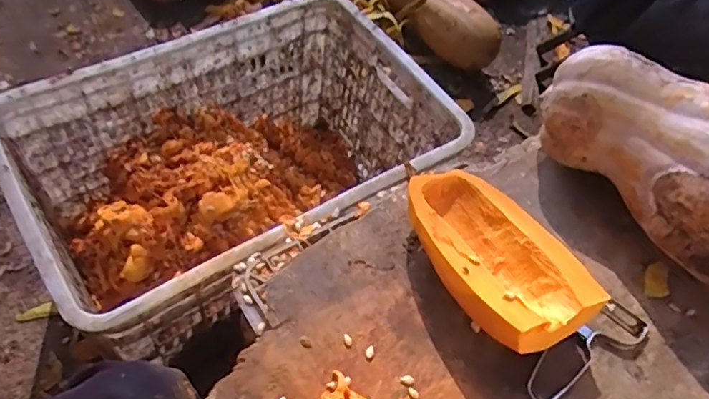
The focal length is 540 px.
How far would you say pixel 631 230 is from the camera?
0.611 m

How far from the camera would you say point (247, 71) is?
0.835 meters

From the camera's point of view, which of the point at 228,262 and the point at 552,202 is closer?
the point at 228,262

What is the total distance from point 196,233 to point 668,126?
53.5 centimetres

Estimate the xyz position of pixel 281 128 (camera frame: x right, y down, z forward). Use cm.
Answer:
(-12.7, -12.2, 94.8)

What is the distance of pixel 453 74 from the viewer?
1.174 m

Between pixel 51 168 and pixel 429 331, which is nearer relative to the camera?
pixel 429 331

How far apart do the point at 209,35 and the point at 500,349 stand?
1.750 ft

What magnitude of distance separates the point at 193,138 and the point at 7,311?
14.91 inches

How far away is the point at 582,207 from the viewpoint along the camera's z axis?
2.054ft

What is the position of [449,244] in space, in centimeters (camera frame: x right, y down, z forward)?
(8.8, 4.2, 50.9)

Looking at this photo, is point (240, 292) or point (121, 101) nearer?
point (240, 292)

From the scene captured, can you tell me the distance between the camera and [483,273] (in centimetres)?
49.2

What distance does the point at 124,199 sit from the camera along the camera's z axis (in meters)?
0.717

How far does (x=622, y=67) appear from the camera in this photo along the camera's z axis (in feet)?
1.861

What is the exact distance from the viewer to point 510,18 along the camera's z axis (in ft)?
4.343

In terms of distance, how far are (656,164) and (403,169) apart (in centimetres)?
26.2

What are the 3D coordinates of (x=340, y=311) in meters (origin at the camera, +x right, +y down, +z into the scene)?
(-0.013, 0.109, 0.522)

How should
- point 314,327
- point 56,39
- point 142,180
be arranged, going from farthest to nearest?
point 56,39, point 142,180, point 314,327

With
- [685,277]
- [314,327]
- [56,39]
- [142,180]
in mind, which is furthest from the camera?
[56,39]

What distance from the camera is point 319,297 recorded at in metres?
0.526

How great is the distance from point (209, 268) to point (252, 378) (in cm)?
12.7

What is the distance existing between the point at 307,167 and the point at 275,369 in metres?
0.436
